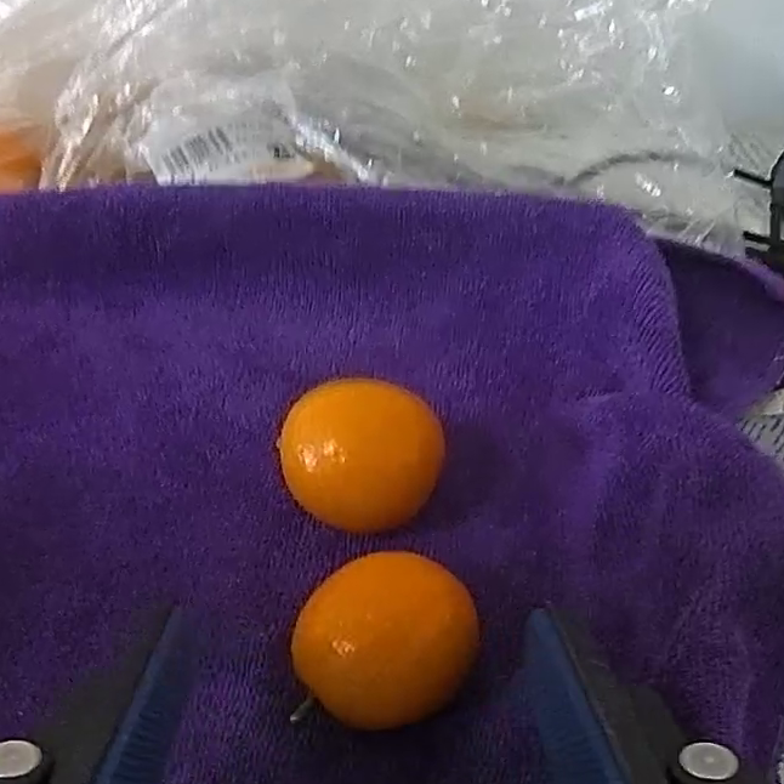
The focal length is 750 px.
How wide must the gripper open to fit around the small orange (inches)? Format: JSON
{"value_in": 1.2}
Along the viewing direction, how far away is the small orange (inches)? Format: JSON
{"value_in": 4.7}
